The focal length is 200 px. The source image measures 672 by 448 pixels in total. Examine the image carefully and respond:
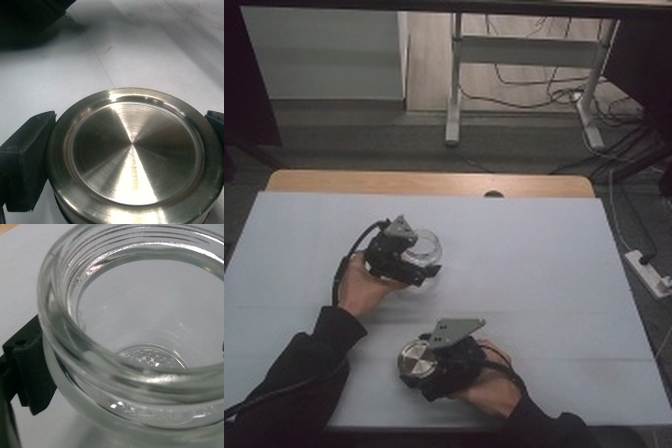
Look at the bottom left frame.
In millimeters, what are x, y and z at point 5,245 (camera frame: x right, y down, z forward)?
(-110, -94, 226)

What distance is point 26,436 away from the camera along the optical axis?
0.434 feet

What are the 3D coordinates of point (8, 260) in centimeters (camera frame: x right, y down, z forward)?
(-10.2, -7.5, 21.5)

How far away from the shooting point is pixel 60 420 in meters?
0.14

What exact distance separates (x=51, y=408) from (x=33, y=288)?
11.0cm

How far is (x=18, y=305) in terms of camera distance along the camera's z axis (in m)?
0.18

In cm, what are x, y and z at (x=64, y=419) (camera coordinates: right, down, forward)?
(-3.0, 5.4, 13.5)

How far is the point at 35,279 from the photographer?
0.654 feet

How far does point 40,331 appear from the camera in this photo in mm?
84

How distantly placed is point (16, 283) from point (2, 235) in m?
0.08

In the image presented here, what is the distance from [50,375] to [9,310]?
119 millimetres

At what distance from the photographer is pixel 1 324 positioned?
0.18 m

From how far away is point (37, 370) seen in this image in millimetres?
80

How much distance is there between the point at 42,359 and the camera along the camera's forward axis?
0.271 feet

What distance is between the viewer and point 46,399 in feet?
0.28
